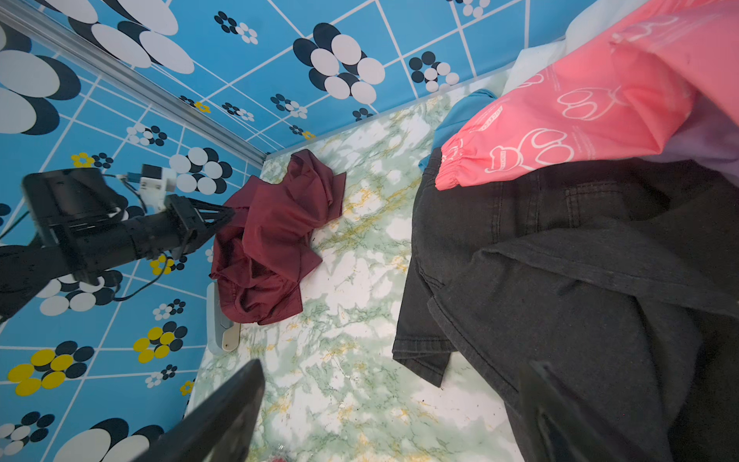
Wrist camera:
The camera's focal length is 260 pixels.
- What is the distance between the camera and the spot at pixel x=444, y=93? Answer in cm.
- Somewhere near 45.4 centimeters.
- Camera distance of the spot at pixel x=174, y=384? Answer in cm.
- Around 70.3 centimeters.
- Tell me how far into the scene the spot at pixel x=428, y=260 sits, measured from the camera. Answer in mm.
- I'd estimate 305 millimeters.
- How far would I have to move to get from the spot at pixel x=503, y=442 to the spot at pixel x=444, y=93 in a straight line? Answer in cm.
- About 47.4 centimeters apart.
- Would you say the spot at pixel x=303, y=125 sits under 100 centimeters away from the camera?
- Yes
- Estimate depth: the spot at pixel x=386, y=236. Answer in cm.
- 43.5 centimeters or so.
